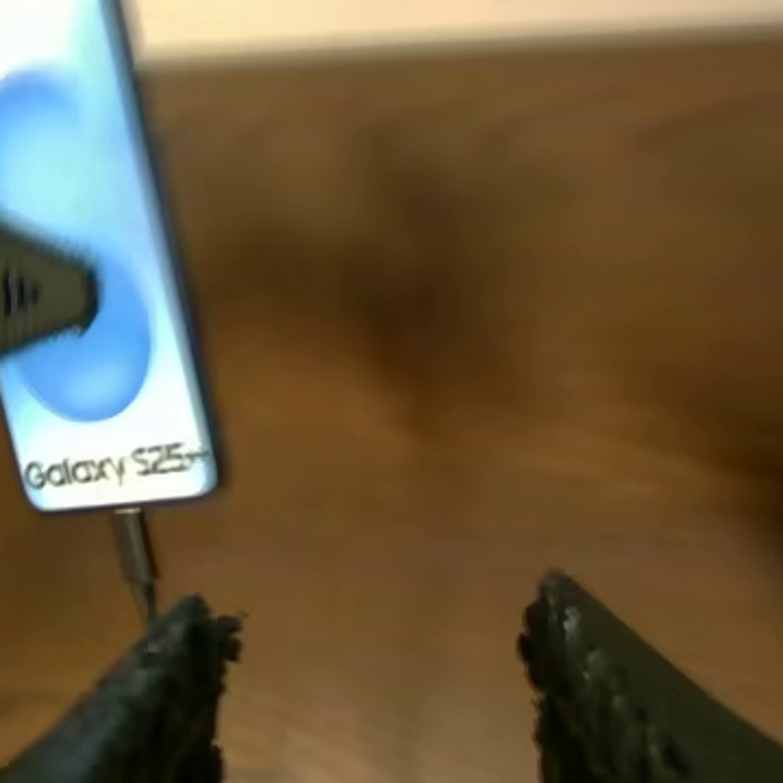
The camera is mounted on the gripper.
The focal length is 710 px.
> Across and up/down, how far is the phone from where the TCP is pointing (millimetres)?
left by 88, up by 72
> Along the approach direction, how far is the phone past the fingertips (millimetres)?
135
